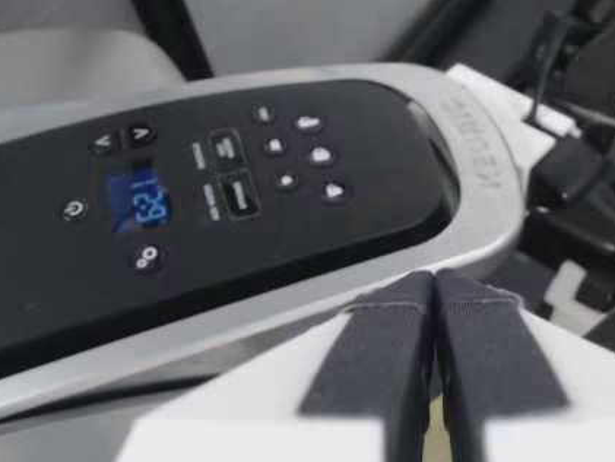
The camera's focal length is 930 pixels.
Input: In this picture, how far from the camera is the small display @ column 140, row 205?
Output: Around 29 centimetres.
